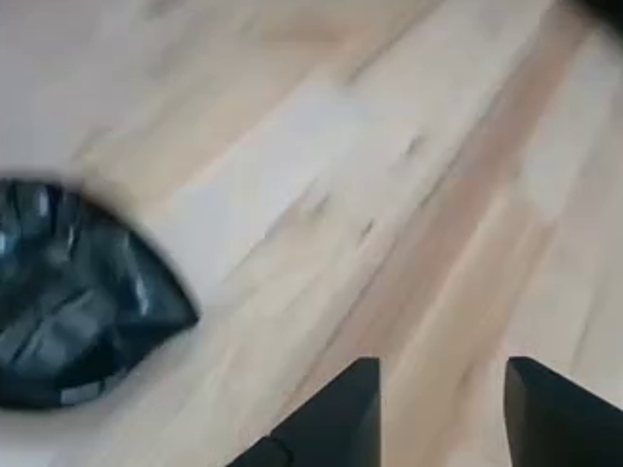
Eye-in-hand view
Given the gripper's current pointing direction, how far ahead of the fingertips is the glossy black leaf-shaped dish at (16, 292)? Tell me briefly.
=> It's 110 mm.
Tell me which way, left or right, the TCP should go for the glossy black leaf-shaped dish at (16, 292). Tell me briefly.
=> Left, no doubt.
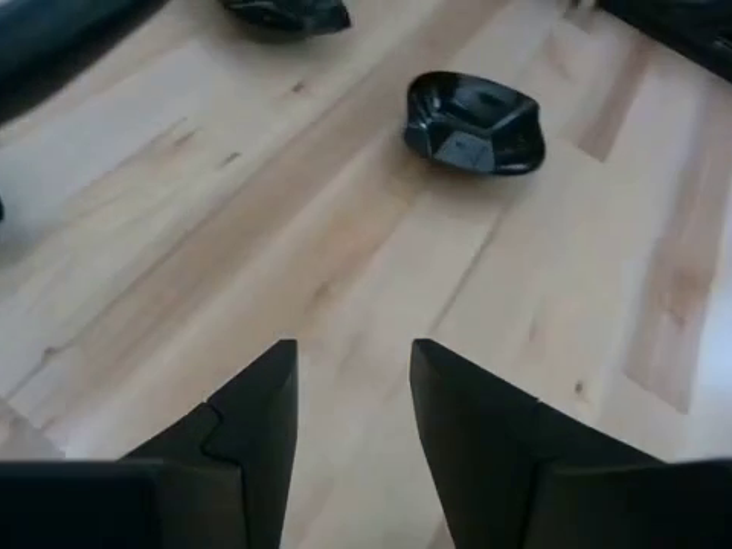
Given the gripper's current pointing direction, how far ahead of the fingertips is the glossy black leaf-shaped dish at (473, 130)? Tell me briefly.
=> It's 212 mm.
Tell me which way, left or right, the TCP should go for the glossy black leaf-shaped dish at (473, 130). Tell me briefly.
=> Right, no doubt.
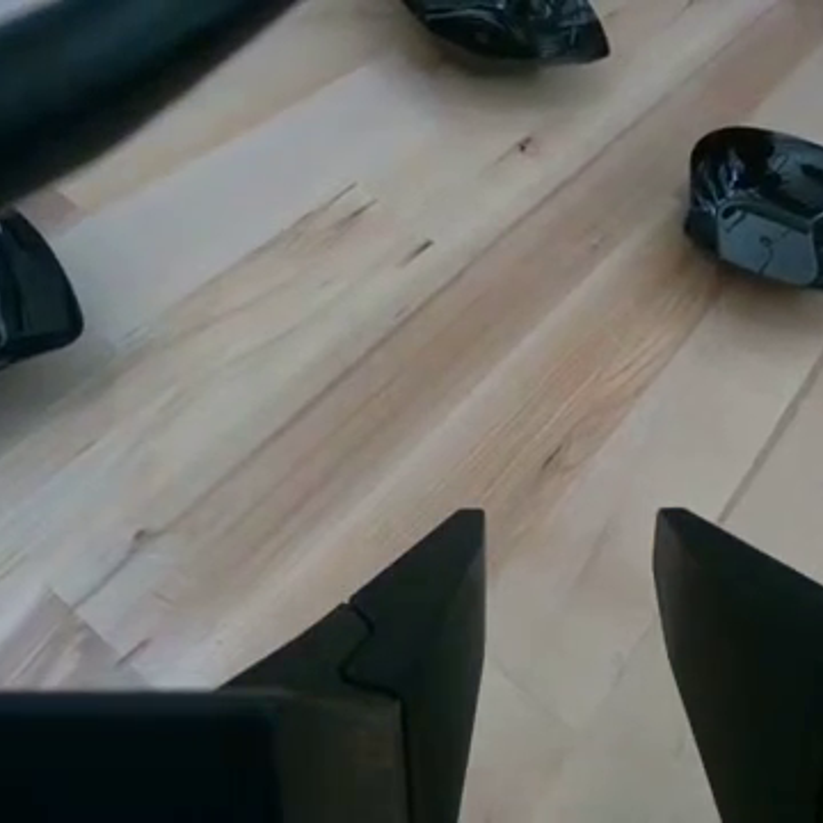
Given the gripper's current pointing direction, how far ahead of the fingertips is the glossy black leaf-shaped dish at (789, 220)? Tell me briefly.
=> It's 206 mm.
Tell me which way, left or right, the TCP should go for the glossy black leaf-shaped dish at (789, 220). Tell me briefly.
=> Right, no doubt.
